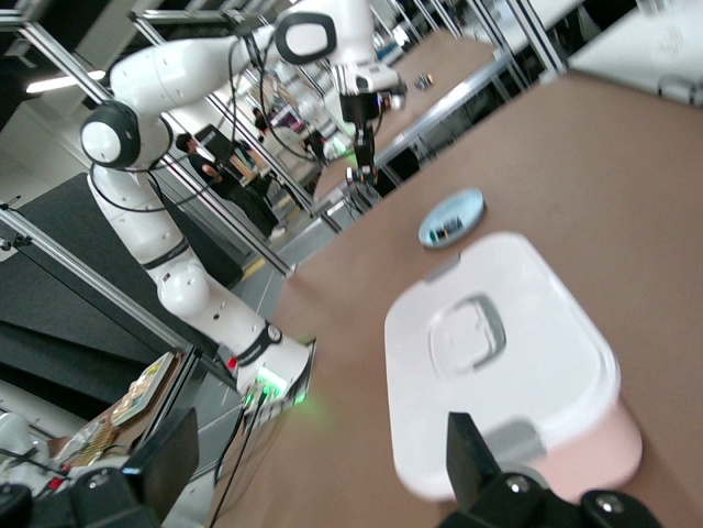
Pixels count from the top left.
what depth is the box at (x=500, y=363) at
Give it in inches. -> 17.3 in.
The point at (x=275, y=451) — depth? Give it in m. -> 0.883 m.
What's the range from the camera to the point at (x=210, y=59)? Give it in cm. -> 75.8 cm.
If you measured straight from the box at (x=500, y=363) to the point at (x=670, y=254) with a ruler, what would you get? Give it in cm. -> 33.1 cm.
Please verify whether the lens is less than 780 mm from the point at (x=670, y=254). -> Yep.
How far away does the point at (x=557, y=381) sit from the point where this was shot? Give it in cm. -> 38.1 cm.
